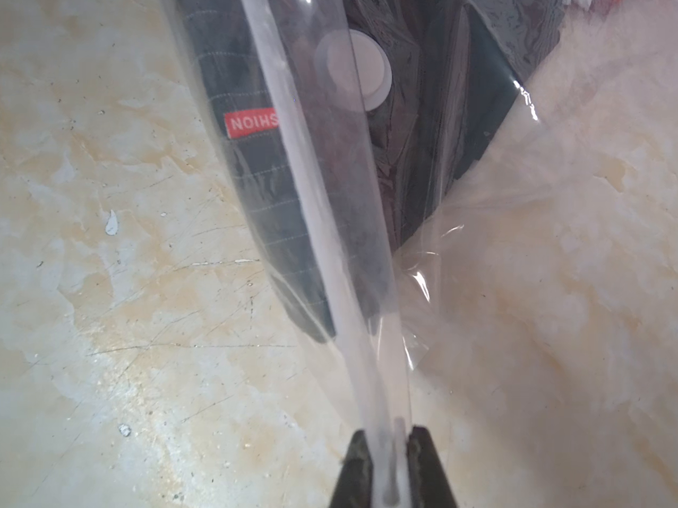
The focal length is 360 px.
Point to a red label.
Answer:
[254, 125]

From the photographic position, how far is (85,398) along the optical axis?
0.244m

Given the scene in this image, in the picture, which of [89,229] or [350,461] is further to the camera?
[89,229]

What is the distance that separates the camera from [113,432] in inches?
9.39

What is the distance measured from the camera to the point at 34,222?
27.4 centimetres

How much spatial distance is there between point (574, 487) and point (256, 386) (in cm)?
22.5

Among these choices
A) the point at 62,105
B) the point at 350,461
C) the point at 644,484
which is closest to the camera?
the point at 350,461

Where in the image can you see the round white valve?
(353, 71)

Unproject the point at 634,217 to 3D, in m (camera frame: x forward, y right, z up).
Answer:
(0.273, 0.252, 0.030)

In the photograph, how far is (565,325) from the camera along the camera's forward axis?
0.822ft

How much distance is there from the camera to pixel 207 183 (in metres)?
0.281

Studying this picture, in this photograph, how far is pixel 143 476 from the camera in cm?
23.1

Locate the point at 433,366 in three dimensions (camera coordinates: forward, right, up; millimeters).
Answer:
(244, 68, -73)

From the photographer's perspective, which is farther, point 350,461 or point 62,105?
point 62,105

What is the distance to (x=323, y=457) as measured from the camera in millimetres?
231

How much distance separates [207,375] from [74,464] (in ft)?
0.277

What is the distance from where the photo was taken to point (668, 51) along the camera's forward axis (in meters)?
0.320

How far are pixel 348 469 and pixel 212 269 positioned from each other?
20.5cm

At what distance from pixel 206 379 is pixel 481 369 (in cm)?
18.7
